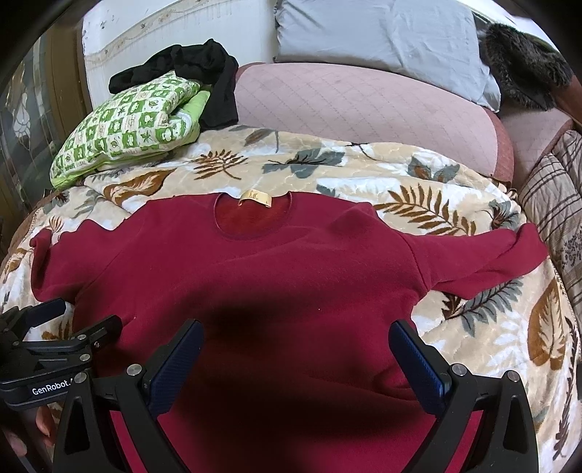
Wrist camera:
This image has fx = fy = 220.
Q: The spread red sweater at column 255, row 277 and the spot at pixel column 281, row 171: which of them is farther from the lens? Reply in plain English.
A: Checking the spread red sweater at column 255, row 277 against the spot at pixel column 281, row 171, the farther from the camera turns out to be the spot at pixel column 281, row 171.
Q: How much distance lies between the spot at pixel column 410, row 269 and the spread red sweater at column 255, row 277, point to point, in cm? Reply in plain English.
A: Straight-line distance, the spot at pixel column 410, row 269 to the spread red sweater at column 255, row 277: 12.3 centimetres.
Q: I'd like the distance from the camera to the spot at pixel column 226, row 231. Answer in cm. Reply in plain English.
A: Seen from the camera, the spot at pixel column 226, row 231 lies at a depth of 24.3 centimetres.
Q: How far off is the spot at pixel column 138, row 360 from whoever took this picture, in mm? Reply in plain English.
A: The camera sees the spot at pixel column 138, row 360 at a depth of 134 millimetres.
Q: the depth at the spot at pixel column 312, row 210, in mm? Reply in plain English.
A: The distance from the camera to the spot at pixel column 312, row 210 is 268 millimetres.
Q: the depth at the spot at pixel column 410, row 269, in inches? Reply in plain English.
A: From the lens, the spot at pixel column 410, row 269 is about 6.4 inches away.
